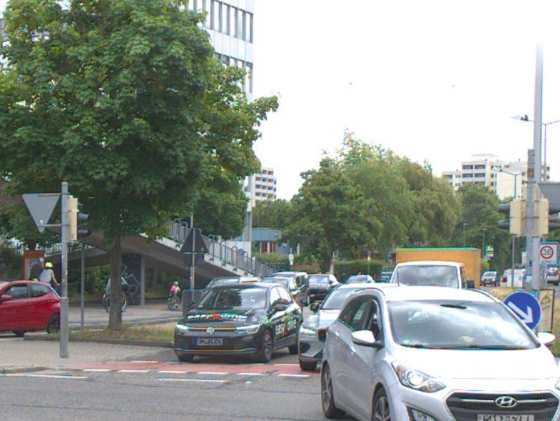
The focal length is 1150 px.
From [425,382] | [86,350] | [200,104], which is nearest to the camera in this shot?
[425,382]

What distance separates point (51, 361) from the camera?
69.3ft

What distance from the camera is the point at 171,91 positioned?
88.8ft

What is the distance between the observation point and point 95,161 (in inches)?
976

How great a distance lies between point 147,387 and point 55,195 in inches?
411

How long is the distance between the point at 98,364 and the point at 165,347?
5621 mm

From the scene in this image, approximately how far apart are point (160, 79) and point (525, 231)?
848 centimetres

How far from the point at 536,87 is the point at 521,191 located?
5.14 meters

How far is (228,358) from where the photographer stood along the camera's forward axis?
22.8m

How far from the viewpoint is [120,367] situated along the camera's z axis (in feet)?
65.2

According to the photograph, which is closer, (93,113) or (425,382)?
(425,382)

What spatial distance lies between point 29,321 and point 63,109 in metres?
7.12

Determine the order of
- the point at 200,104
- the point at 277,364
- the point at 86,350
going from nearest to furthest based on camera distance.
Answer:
the point at 277,364 → the point at 86,350 → the point at 200,104

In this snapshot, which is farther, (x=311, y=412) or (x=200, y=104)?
(x=200, y=104)

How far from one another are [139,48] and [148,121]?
99.7 inches

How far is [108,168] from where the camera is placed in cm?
2482

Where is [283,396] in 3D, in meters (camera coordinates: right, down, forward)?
(0.05, 2.35, 15.20)

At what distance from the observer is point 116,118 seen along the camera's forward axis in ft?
80.6

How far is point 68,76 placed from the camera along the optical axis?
27.9m

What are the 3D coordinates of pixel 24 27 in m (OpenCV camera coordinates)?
(-5.76, -3.93, 25.96)

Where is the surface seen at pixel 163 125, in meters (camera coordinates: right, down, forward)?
(-2.57, -1.78, 25.46)

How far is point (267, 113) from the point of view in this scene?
2888 cm

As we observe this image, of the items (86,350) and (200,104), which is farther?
(200,104)
